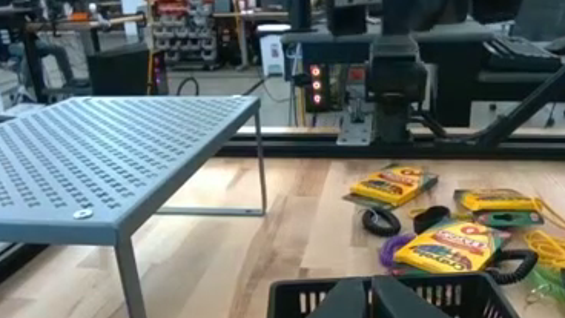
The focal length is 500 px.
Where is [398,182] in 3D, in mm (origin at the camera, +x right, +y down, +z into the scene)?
(148, 30, 623)

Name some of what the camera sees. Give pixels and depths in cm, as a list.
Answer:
- boxes (444,246): 43.6 cm

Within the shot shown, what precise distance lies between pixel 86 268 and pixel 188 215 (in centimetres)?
13.5

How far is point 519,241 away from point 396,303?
44.7 centimetres

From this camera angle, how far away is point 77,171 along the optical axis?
1.119ft

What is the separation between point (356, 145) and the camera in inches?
29.97

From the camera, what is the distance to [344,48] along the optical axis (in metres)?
1.126

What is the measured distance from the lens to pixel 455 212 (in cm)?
55.0

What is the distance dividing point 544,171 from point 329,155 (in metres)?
0.310

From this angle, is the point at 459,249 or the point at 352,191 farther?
the point at 352,191

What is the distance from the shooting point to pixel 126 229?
10.39 inches

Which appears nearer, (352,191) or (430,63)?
(352,191)

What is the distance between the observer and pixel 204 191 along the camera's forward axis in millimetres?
666

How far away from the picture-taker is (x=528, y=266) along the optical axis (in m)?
0.403

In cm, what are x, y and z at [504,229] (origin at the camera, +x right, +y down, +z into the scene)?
(23.4, 7.4, 50.2)

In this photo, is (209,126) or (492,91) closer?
(209,126)

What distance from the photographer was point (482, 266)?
1.336ft

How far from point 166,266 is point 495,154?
19.74 inches
